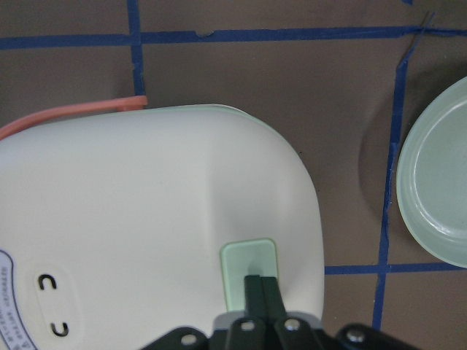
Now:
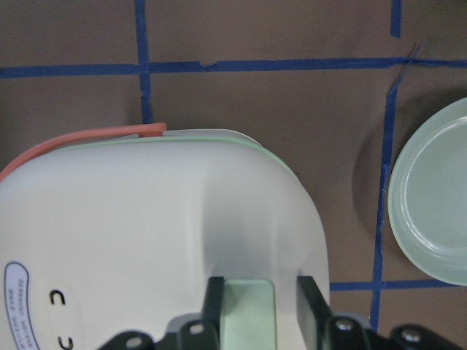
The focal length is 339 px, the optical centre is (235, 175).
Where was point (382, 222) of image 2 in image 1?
[389, 203]
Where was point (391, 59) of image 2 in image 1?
[402, 28]
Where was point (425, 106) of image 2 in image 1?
[438, 80]
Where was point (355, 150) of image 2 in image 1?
[362, 127]
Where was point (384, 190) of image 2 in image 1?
[392, 170]
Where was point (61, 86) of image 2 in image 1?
[47, 59]
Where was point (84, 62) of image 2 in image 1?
[71, 32]
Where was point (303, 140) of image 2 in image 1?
[306, 116]
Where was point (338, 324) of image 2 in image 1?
on the gripper
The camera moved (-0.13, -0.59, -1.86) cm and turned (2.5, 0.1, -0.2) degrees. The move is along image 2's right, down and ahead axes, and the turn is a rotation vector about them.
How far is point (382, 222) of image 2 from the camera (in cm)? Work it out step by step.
In image 1: (389, 203)
Lens distortion: small
Corrected for the turn = (389, 203) rotated by (-2.5, -0.1, 0.2) degrees = (389, 218)
Shift in x = 389 - 382 = 7 px, too small to triangulate
Depth ≈ 35.2 cm
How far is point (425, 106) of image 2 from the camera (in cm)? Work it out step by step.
In image 1: (438, 80)
Lens distortion: small
Corrected for the turn = (438, 80) rotated by (-2.5, -0.1, 0.2) degrees = (435, 97)
Shift in x = 435 - 425 = 10 px
Pixels from centre = 435 - 235 = 200 px
Depth = (focal length · move right - pixels from centre · move ahead) / shift = (339 · (-0.13) - 200 · (-1.86)) / 10 = (-44.07 - (-372)) / 10 = 327.93 / 10 = 32.8 cm
